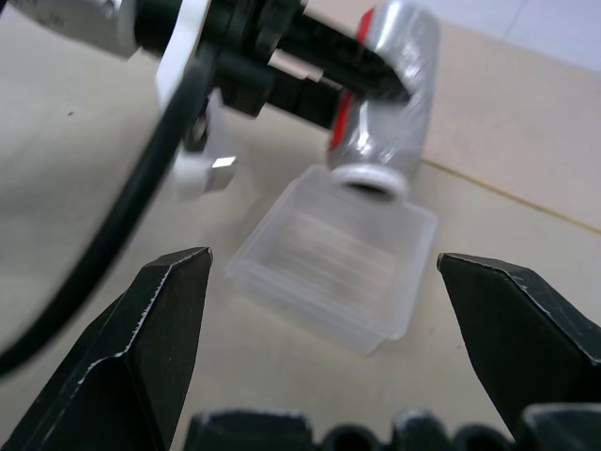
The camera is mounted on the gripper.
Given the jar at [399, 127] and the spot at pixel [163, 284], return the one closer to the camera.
spot at pixel [163, 284]
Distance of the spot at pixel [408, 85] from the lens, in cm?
18.1
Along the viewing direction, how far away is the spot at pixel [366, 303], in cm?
23.1
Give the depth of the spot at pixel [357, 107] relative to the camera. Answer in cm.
18.0
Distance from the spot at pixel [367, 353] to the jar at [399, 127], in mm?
122
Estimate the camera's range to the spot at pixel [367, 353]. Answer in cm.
20.5
